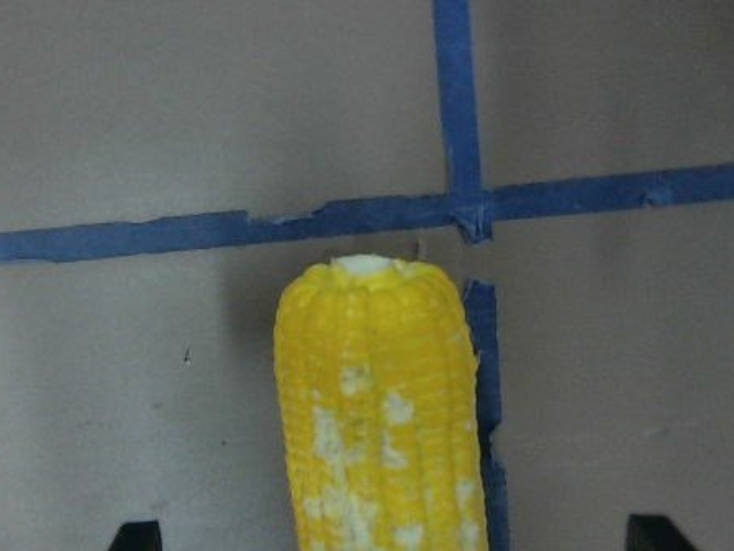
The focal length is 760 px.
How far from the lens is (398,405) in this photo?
17.0cm

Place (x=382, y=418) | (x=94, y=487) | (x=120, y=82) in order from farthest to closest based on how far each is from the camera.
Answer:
(x=94, y=487) > (x=120, y=82) > (x=382, y=418)

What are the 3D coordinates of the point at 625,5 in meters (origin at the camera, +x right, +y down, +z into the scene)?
(0.068, -0.071, 0.204)

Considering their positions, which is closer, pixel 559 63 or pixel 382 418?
pixel 382 418

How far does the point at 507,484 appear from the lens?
23.0 cm

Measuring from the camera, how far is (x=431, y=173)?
0.211 m

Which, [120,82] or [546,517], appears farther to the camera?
[546,517]

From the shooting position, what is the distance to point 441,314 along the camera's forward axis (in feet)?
0.587

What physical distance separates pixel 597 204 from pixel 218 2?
11.7 cm

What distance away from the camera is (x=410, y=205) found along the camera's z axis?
21.2 centimetres

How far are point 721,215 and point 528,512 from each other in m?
0.103

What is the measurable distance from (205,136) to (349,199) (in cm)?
4.3

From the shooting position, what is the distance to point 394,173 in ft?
0.689

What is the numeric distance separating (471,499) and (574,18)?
12.7cm

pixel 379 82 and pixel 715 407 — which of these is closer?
pixel 379 82

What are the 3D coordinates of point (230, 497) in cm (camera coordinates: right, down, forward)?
(-4.1, 6.7, 22.8)

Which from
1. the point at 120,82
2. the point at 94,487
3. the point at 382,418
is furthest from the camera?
the point at 94,487

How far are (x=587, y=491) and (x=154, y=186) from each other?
155 millimetres

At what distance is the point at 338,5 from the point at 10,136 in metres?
0.096

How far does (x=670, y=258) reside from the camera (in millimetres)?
218

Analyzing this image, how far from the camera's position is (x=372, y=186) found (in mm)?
211

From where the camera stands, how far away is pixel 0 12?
197mm

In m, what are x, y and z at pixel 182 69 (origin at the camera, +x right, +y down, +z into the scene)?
(-0.050, -0.055, 0.202)
